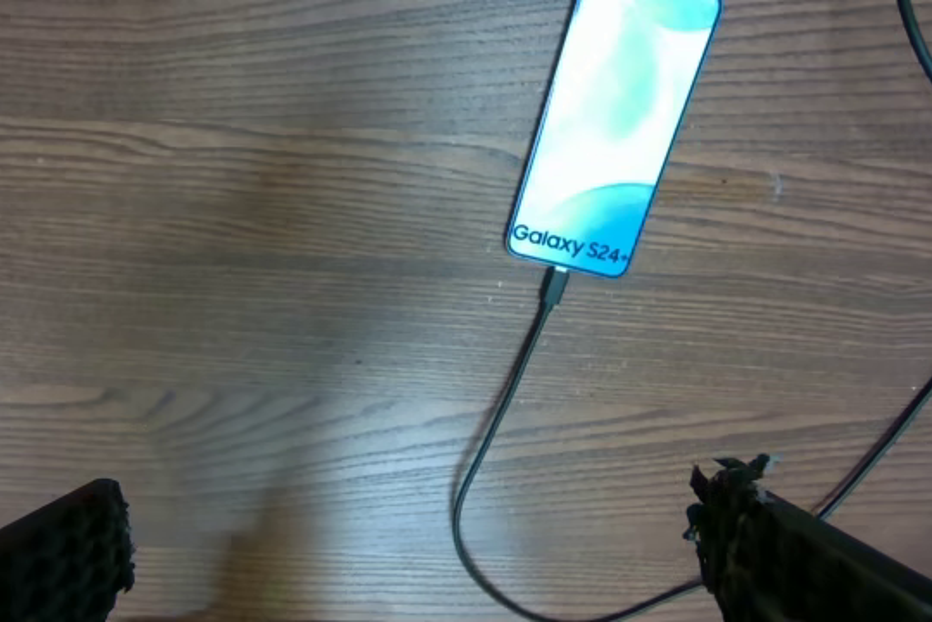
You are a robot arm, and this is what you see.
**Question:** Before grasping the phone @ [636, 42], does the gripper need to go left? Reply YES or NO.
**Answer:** NO

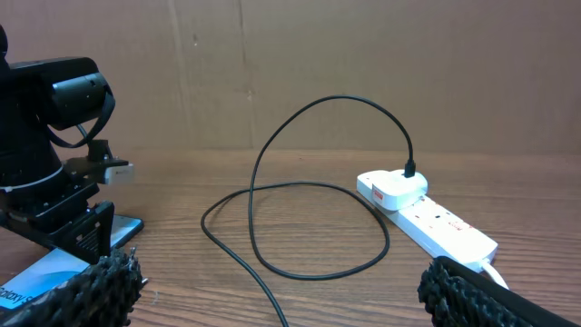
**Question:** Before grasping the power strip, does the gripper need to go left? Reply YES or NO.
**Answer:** NO

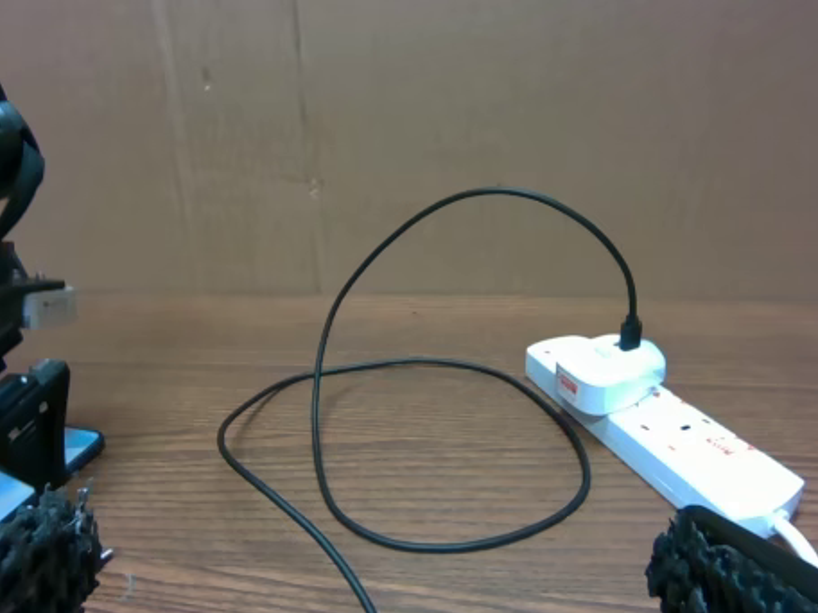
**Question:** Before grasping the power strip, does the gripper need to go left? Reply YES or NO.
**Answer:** NO

